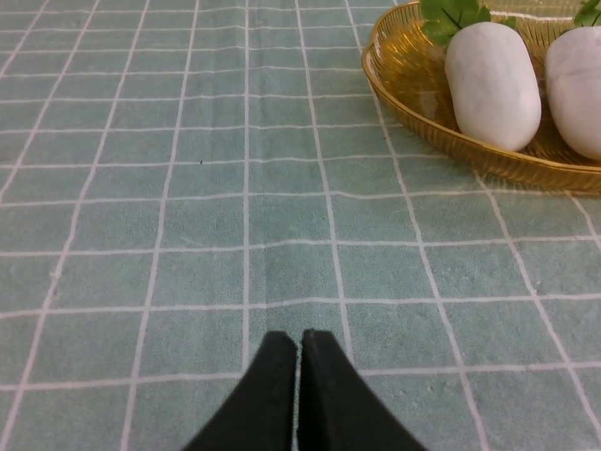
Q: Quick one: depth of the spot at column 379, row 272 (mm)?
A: About 295 millimetres.
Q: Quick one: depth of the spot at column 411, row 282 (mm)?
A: About 291 millimetres.
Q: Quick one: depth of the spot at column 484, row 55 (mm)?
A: About 366 millimetres.
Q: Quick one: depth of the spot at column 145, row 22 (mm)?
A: About 514 millimetres.
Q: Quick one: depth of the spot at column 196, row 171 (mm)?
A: About 353 millimetres.
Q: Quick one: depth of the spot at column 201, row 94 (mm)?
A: About 423 millimetres.
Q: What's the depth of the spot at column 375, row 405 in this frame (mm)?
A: About 85 millimetres.
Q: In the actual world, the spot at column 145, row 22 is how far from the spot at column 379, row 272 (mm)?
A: About 353 millimetres.
